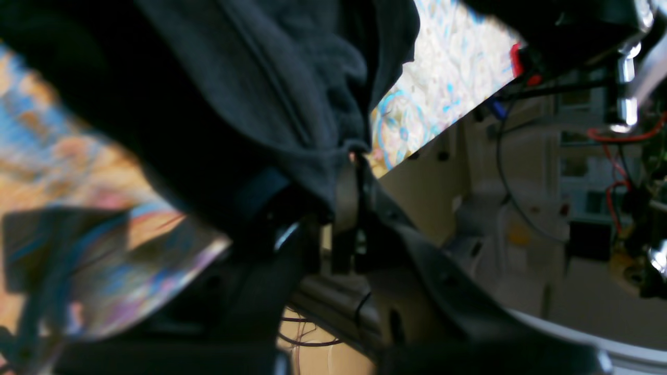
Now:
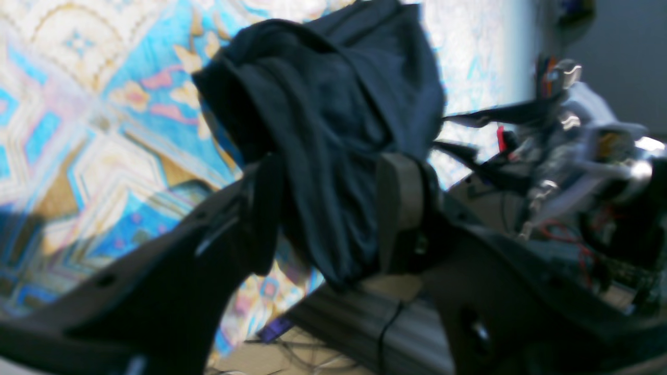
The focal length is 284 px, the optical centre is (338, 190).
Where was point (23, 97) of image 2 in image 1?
out of view
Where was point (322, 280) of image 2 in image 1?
hidden
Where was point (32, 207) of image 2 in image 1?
out of view
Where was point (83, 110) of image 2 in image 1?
out of view
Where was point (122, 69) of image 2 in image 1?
out of view
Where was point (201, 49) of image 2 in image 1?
out of view
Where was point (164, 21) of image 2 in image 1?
out of view
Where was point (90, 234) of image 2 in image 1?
out of view
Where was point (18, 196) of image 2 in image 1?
out of view
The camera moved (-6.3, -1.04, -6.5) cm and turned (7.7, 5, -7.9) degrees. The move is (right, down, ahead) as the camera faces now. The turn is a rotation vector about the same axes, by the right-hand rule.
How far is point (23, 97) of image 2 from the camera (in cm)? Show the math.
In image 1: out of view, so can't triangulate
Depth ≈ 10.7 cm
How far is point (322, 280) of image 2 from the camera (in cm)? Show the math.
In image 1: hidden, so can't triangulate
Depth ≈ 23.5 cm
